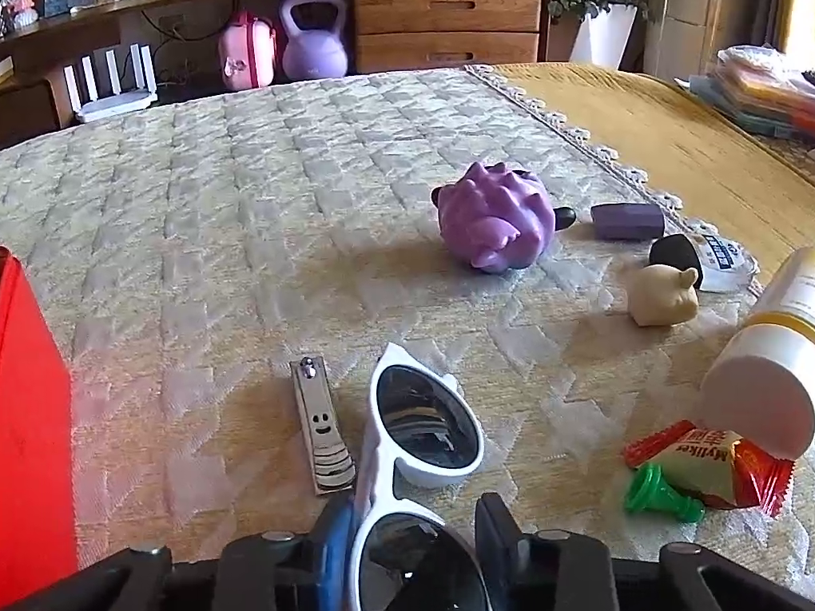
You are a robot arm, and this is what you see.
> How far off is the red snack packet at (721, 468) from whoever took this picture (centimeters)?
Depth: 16.3 cm.
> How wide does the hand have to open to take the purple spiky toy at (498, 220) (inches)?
Approximately 1.8 in.
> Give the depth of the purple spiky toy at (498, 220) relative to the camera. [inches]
The depth is 9.4 in.
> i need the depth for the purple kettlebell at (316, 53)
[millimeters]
1383 mm, roughly.
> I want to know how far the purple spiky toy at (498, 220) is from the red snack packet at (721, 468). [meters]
~0.131 m
